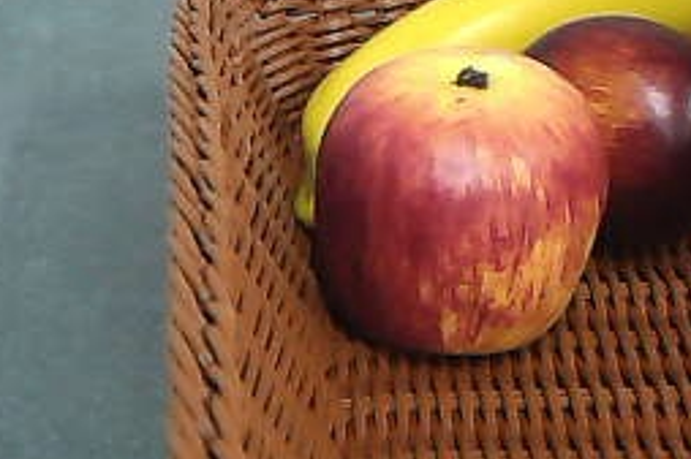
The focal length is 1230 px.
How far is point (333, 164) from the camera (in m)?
0.296
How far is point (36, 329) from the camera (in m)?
0.347
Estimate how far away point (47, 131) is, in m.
0.445
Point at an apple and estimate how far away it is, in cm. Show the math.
Location: (461, 175)
Endpoints: (453, 354), (466, 50)
Size in the image = sqrt((466 - 453)^2 + (354 - 50)^2) = 304 px
Real size ≈ 7.3 cm
Depth = focal length * real size / size in the image = 1230 * 7.3 / 304 = 29.5 cm
